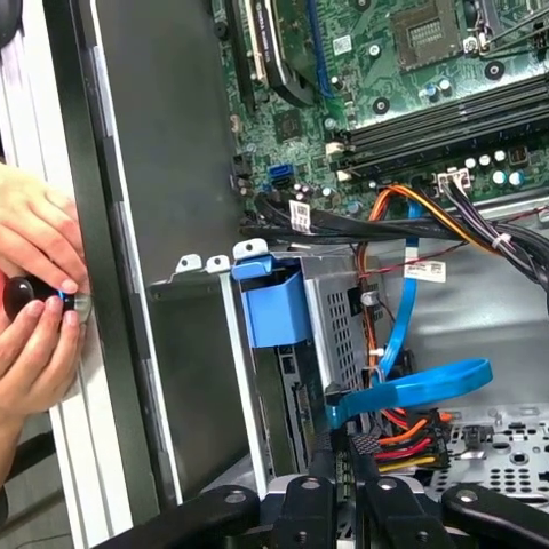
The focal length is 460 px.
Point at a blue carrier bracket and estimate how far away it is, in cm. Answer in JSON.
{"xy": [447, 382], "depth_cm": 15.7}
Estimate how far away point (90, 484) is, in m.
0.469
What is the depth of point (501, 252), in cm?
23.9
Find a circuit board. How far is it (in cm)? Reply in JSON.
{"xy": [397, 62], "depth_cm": 30.9}
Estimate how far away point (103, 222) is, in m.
0.212
